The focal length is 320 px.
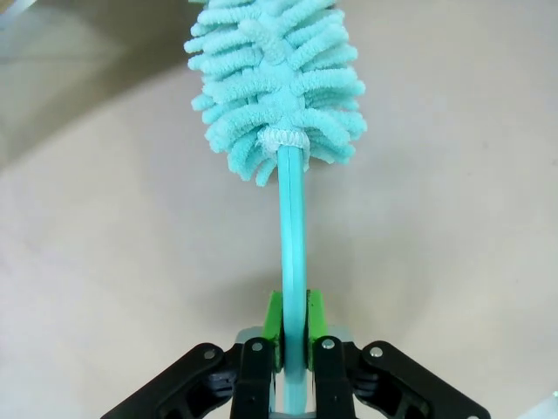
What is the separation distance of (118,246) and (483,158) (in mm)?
291

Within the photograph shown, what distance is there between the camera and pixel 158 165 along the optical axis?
0.218 metres

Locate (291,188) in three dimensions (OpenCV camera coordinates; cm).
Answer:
(0.6, -1.1, 12.6)

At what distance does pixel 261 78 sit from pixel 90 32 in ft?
0.712

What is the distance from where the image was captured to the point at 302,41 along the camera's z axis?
0.395ft

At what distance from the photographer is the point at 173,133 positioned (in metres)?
0.215

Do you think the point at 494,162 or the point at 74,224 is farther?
the point at 74,224

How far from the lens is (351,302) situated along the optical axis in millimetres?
217

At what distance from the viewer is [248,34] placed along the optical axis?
0.116 metres

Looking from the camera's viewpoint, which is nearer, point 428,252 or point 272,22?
point 272,22

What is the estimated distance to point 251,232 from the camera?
217 millimetres

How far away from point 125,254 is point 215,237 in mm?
78

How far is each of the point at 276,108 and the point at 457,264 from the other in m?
0.179

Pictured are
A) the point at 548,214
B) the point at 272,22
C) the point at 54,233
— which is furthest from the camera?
the point at 54,233

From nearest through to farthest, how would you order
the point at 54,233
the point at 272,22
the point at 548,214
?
1. the point at 272,22
2. the point at 548,214
3. the point at 54,233

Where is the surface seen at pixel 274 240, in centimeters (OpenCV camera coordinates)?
(-0.3, 1.7, 21.7)

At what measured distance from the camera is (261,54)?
12.1 centimetres

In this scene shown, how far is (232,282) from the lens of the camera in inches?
8.75

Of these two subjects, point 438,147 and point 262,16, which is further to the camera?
point 438,147

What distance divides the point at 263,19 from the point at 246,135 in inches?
2.10

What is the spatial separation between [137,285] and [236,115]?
170 mm

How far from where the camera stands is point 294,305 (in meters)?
0.121

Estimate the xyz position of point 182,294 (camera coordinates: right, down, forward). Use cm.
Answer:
(-7.2, 5.9, 22.6)
